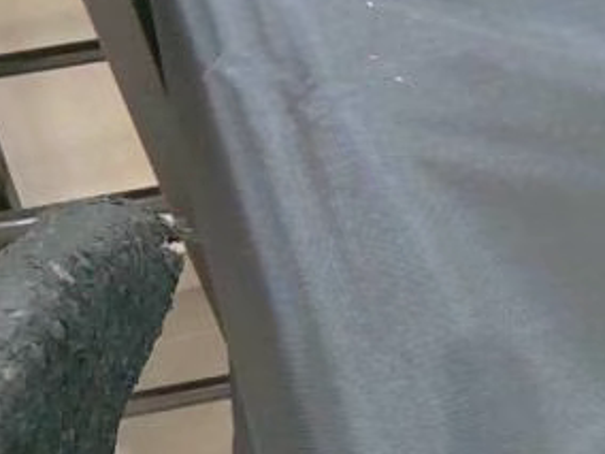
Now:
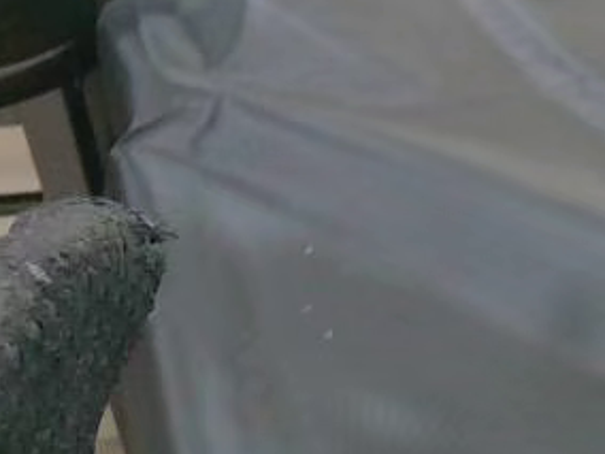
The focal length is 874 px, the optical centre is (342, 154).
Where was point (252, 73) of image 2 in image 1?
out of view
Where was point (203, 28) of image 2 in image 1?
out of view
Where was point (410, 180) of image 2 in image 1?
out of view
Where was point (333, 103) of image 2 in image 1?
out of view
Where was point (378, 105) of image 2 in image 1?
out of view
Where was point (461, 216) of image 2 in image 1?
out of view
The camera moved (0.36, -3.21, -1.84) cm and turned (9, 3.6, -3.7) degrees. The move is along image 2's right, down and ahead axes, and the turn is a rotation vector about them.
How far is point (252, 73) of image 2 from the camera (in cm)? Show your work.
Same point in image 1: out of view, so can't triangulate
Estimated depth: about 34.9 cm
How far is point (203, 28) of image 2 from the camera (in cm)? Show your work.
Same point in image 1: out of view, so can't triangulate
Estimated depth: about 38.5 cm
